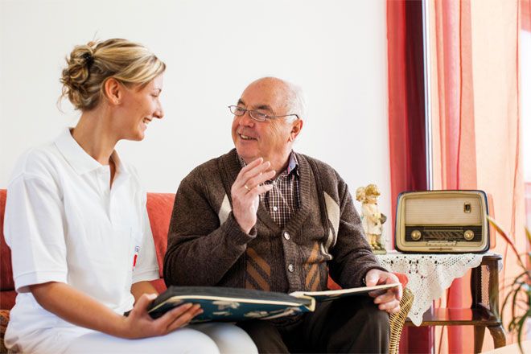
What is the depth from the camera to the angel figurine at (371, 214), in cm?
264.3
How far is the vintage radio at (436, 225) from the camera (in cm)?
254.7
